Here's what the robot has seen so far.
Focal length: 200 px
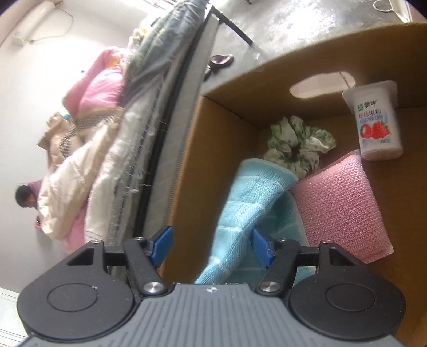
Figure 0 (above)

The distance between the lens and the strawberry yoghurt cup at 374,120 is 13 centimeters.
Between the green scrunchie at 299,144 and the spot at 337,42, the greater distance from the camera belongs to the green scrunchie at 299,144.
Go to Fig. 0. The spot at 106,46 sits 198 centimeters from the camera.
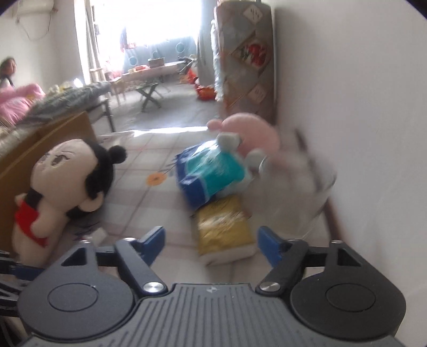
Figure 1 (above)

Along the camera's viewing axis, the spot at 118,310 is 4 centimeters out.
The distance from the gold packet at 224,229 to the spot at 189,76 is 342 centimeters.
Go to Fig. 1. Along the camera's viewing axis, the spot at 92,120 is 122 centimeters out.
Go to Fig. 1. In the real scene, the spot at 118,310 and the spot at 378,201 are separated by 20 centimeters, point to point.
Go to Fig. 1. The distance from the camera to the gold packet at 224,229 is 19 centimeters.
